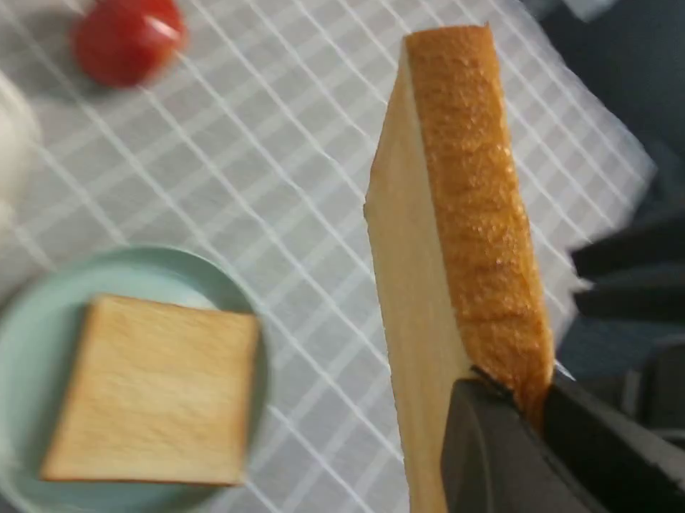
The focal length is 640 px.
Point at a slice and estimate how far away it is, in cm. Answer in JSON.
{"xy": [155, 410], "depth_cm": 39.8}
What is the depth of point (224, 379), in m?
0.422
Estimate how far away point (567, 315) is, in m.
0.637
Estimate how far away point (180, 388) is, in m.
0.409
